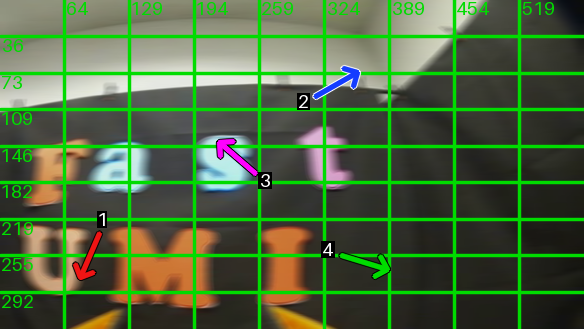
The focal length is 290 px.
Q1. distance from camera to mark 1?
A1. 64.5 cm

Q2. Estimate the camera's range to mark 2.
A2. 248.8 cm

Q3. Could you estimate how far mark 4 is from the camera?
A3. 90.1 cm

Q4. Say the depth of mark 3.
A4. 92.0 cm

